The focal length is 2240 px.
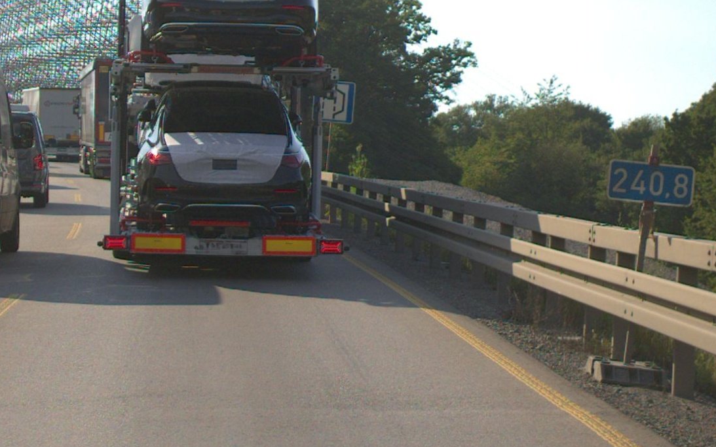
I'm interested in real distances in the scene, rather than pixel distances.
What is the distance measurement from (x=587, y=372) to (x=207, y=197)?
28.6 ft

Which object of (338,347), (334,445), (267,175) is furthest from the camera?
(267,175)

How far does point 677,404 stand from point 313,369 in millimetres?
2480

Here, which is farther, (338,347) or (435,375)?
(338,347)

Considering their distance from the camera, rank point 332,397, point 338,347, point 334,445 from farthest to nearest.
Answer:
point 338,347 → point 332,397 → point 334,445

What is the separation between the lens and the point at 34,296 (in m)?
20.7

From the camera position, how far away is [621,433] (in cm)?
1146

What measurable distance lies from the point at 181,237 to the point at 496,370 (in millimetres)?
8896

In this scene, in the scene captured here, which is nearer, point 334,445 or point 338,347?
point 334,445

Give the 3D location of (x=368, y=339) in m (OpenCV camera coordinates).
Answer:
(0.08, 0.87, 16.89)

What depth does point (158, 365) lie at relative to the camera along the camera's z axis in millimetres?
14596

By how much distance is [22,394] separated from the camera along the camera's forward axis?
41.9ft

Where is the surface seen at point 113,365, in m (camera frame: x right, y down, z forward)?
(-1.61, 0.93, 14.81)

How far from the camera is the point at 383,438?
37.0ft

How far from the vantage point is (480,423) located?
11.9 metres

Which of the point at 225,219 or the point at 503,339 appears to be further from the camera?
the point at 225,219

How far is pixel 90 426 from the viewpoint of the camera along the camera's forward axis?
11.8 m

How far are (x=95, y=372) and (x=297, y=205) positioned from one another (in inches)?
361

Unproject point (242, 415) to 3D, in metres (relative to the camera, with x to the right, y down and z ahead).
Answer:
(-0.61, 1.02, 11.96)

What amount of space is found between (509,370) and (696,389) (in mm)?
1555

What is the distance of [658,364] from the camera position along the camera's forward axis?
15987 mm

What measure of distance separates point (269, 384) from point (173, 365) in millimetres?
1273

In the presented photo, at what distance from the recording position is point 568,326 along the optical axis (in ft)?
60.9
